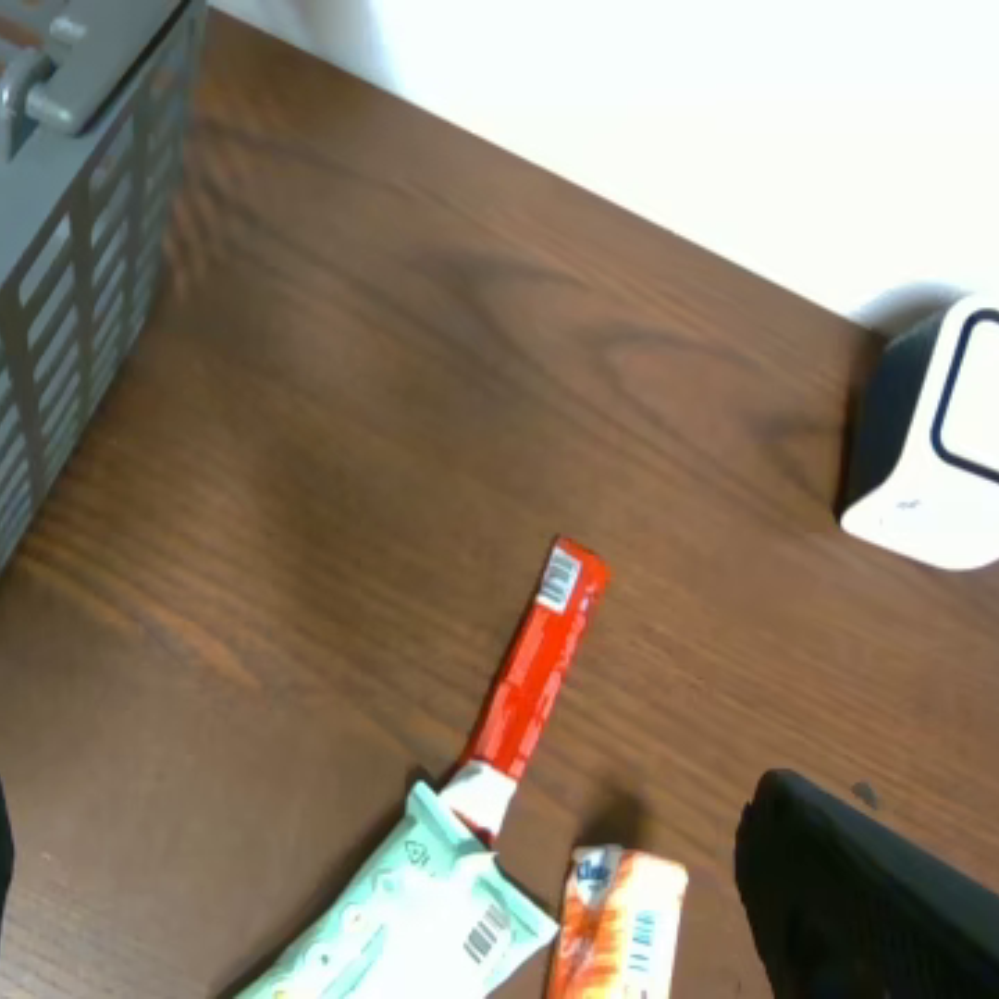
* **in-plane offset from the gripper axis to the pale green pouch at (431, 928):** Right 1in and down 10in.
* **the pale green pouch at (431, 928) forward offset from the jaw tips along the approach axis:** 7in.
